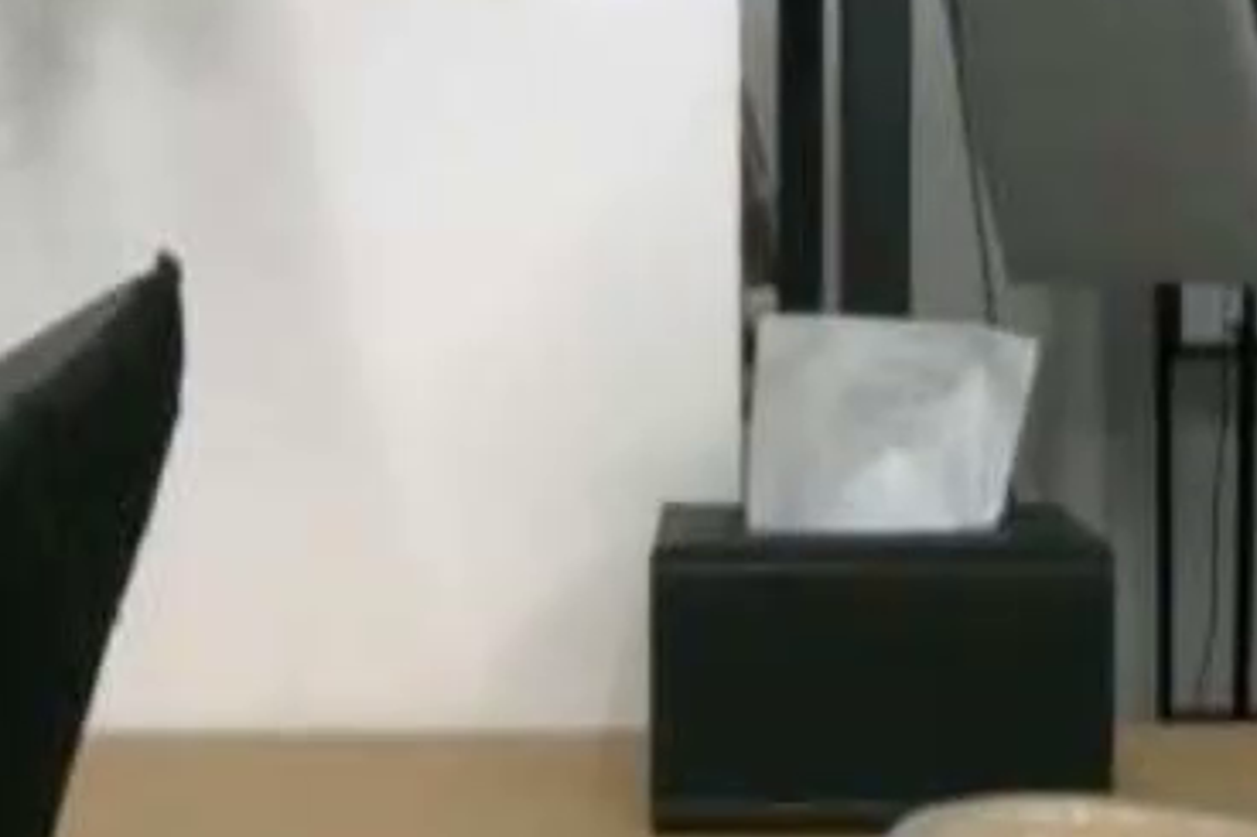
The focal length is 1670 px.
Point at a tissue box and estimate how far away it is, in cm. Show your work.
Pixel: (845, 678)
Opposite edges: (650, 669), (1111, 669)
Span in pixels = 1111 - 650 = 461 px
Actual span ≈ 19.9 cm
Depth = focal length × actual span / span in pixels = 1670 × 19.9 / 461 = 72.1 cm
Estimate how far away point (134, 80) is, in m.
0.870
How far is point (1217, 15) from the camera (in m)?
1.827
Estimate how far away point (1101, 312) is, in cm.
304.1
